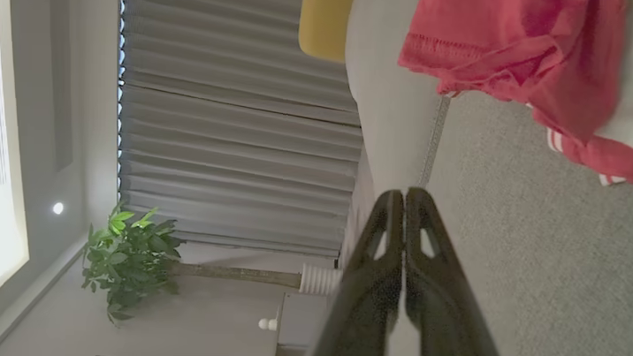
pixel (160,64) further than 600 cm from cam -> No.
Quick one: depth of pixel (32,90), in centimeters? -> 313.5 cm.
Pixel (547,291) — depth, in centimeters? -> 18.0 cm.
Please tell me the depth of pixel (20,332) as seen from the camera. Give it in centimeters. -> 311.5 cm.
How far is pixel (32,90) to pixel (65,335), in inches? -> 62.8 in.
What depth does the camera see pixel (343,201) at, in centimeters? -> 409.2 cm.
